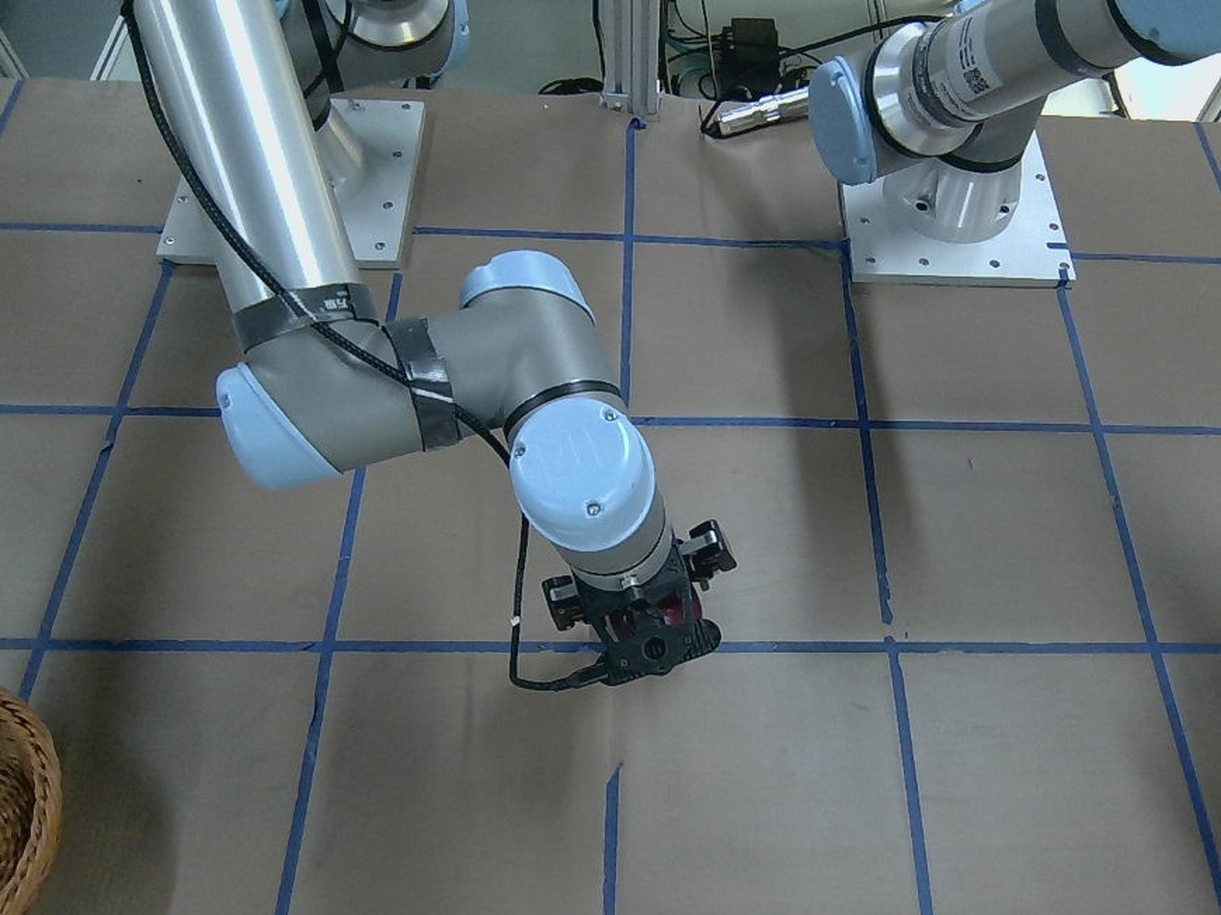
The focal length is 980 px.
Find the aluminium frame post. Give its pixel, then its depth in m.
(630, 16), 1.087 m
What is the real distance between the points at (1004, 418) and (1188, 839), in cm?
41.9
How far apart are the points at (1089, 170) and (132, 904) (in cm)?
122.0
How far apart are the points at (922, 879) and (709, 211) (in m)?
0.738
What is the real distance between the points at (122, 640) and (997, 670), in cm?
75.4
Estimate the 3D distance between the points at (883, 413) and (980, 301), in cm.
20.2
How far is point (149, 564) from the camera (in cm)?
86.8
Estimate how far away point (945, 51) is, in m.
0.792
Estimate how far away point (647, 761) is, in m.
0.804
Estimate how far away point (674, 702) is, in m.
0.830
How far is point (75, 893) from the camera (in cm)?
73.5
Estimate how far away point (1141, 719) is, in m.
0.841
